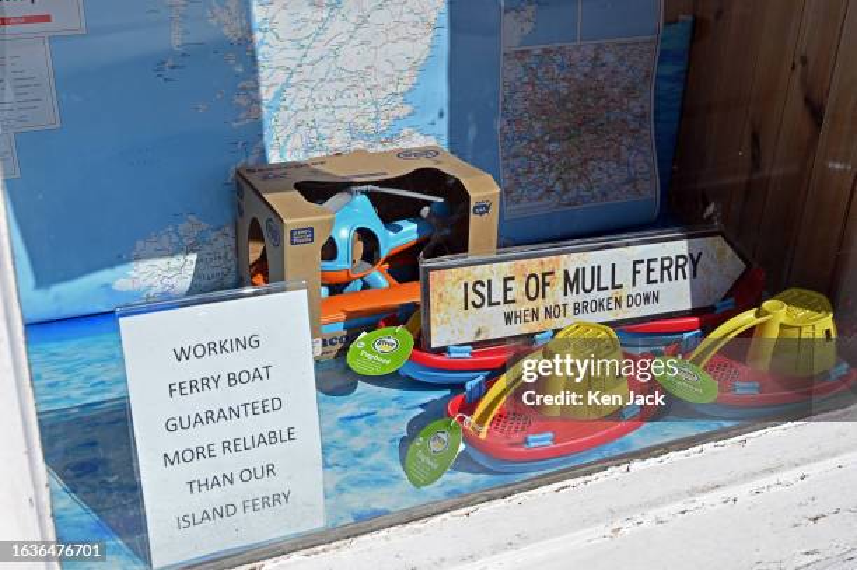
**Compared to the round product tag seen at 433,451, how much farther from the lens is the spot at pixel 413,65, in m? Return JSON.**
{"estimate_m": 0.36}

**Compared to the spot at pixel 265,406, how much farther from the lens is the white printed sign seen at 576,286, in m? Return JSON.**
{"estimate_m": 0.29}

**Compared to the red toy boat seen at 539,430, how much farther from the lens is the cardboard toy box seen at 360,228, in m? Return JSON.**
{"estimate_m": 0.25}

**Can you tell how far the spot at pixel 608,388 is from the camera, in m? Return JSON.**
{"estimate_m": 1.40}

**distance camera the spot at pixel 707,297
(in m) Return JSON.**
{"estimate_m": 1.54}

